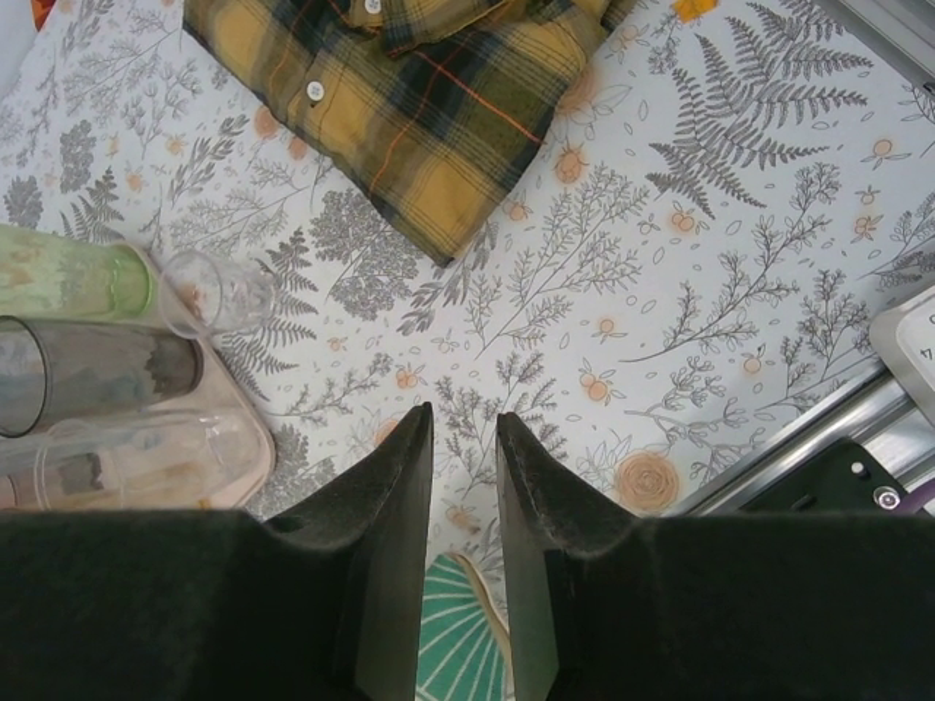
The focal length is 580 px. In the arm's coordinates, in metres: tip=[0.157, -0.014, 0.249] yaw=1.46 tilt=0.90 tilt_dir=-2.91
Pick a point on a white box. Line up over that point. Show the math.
White box: pixel (913, 341)
Where the gripper would land: (615, 363)
Error right in the picture ≈ 0.149 m
Error up in the picture ≈ 0.018 m
Picture right, in the arm's axes = (cos(yaw), sin(yaw)) = (cos(1.46), sin(1.46)) = (0.111, 0.994)
Picture up, in the arm's axes = (-sin(yaw), cos(yaw)) = (-0.994, 0.111)
Move = error right × picture right + error up × picture up = 0.149 × (0.111, 0.994) + 0.018 × (-0.994, 0.111) = (-0.001, 0.150) m
Target = tip + move = (0.157, -0.014) + (-0.001, 0.150) = (0.156, 0.136) m
Distance to move = √((-0.001)² + 0.150²) = 0.150 m
Lined up to begin with (within 0.02 m)? 0.150 ≥ 0.02, so no
